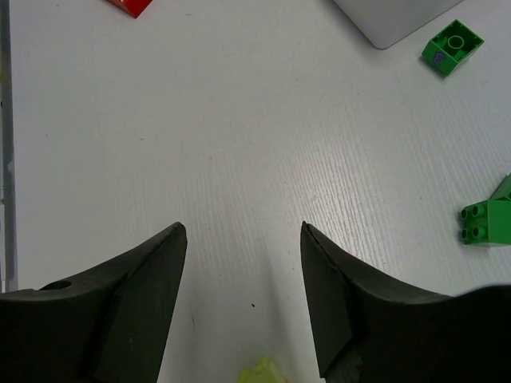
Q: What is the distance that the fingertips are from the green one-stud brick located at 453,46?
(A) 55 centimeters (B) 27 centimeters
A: B
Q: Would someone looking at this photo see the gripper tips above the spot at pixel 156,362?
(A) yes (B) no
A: A
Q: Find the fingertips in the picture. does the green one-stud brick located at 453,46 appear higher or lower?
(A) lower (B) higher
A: B
